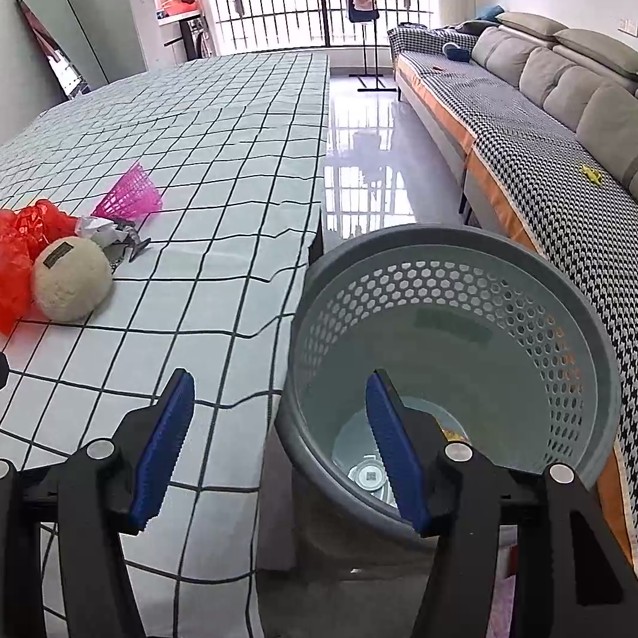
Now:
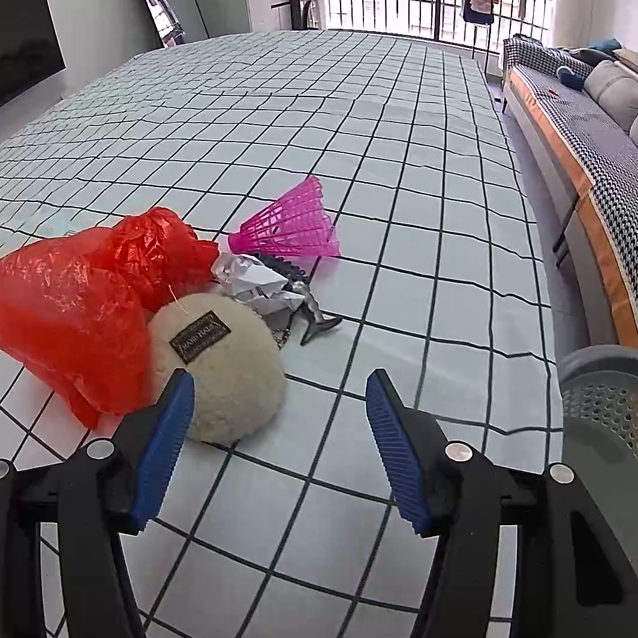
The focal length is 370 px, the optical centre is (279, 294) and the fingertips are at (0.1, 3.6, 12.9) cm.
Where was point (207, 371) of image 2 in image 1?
[59, 269]
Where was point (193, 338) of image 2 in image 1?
[54, 256]
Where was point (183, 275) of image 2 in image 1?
[57, 236]
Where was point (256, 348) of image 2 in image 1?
[88, 253]
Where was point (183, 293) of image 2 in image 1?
[54, 241]
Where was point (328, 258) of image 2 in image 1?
[154, 214]
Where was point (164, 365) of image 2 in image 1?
[39, 275]
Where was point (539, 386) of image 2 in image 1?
[294, 246]
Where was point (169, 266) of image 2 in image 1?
[48, 231]
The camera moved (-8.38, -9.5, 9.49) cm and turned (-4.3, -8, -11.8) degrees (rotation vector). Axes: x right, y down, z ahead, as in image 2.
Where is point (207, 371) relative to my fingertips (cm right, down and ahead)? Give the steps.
In image 1: (59, 269)
Lens distortion: too large to triangulate
Depth by eye ≈ 14.7 cm
Right of the camera = (x - centre x) × depth / focal length = (207 - 279) × 14.7 / 370 = -2.9 cm
Down from the camera = (y - centre y) × depth / focal length = (371 - 294) × 14.7 / 370 = 3.1 cm
From the fingertips = (right, down, depth) - fingertips = (-2.9, 3.1, 14.7) - (0.1, 3.6, 12.9) = (-3.0, -0.5, 1.8) cm
If I closed now, would that point be between the fingertips? no
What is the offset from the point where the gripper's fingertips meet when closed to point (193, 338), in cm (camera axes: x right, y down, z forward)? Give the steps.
In image 1: (54, 256)
Lens distortion: too large to triangulate
Depth by eye ≈ 15.5 cm
Right of the camera = (x - centre x) × depth / focal length = (193 - 279) × 15.5 / 370 = -3.6 cm
Down from the camera = (y - centre y) × depth / focal length = (338 - 294) × 15.5 / 370 = 1.8 cm
From the fingertips = (right, down, depth) - fingertips = (-3.6, 1.8, 15.5) - (0.1, 3.6, 12.9) = (-3.7, -1.8, 2.6) cm
If I closed now, would that point be between the fingertips? no
